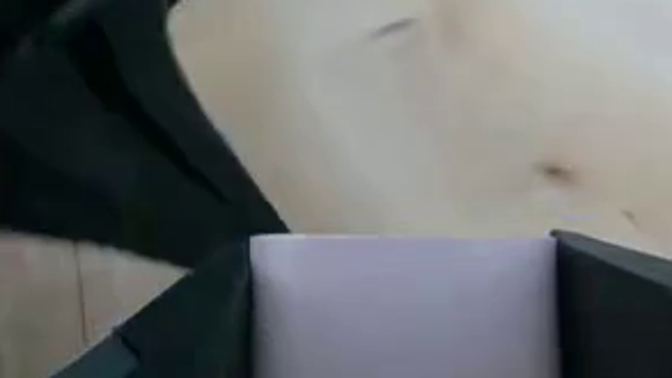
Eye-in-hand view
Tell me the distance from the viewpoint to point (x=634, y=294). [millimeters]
about 80 mm
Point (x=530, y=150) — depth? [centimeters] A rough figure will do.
about 21 cm
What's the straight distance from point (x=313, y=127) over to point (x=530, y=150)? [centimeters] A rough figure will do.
about 7 cm
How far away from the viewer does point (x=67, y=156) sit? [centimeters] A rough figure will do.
about 14 cm
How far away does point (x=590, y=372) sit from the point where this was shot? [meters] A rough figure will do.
about 0.09 m
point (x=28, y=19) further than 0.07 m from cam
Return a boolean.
true
